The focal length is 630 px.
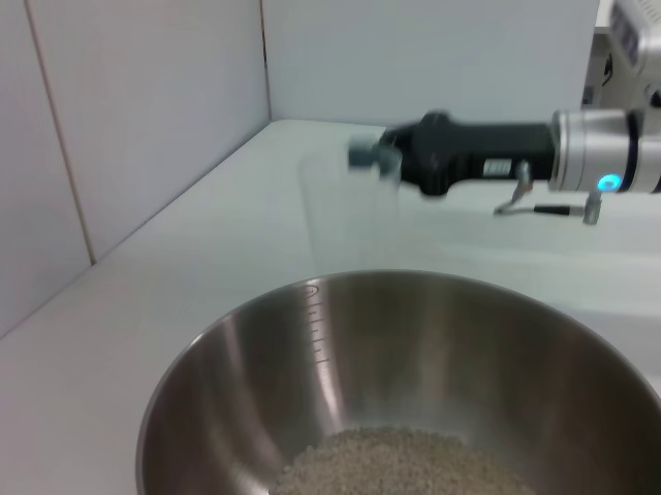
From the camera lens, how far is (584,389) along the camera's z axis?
1.051 feet

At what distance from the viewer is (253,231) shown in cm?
59.5

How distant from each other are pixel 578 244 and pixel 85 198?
0.425m

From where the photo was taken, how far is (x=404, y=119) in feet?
2.661

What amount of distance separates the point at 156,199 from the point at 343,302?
333mm

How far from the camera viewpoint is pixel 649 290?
1.603ft

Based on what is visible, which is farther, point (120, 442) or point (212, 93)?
point (212, 93)

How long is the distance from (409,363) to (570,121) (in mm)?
187

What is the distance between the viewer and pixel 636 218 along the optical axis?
586 mm

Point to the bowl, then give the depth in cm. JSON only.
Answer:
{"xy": [259, 350], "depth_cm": 34.4}

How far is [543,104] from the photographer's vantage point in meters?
0.748

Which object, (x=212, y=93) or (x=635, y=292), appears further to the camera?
(x=212, y=93)

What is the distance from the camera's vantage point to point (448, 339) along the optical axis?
1.209 ft

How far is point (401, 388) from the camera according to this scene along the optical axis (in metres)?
0.376

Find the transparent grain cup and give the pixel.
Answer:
(345, 222)

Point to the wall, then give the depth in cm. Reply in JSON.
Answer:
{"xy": [133, 125], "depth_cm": 58.4}

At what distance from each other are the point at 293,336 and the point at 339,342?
3.0 centimetres

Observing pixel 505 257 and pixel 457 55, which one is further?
pixel 457 55

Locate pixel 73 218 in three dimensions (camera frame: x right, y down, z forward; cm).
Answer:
(-20.7, -2.7, 52.7)

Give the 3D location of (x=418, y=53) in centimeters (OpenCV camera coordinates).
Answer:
(11.5, -23.8, 76.2)
